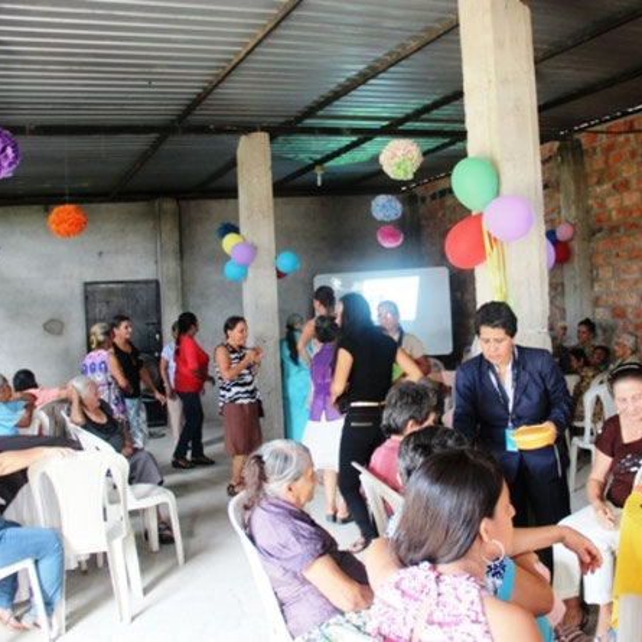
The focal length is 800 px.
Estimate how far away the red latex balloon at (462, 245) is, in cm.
427.0
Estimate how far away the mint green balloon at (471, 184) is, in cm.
410.5
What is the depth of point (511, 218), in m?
3.982
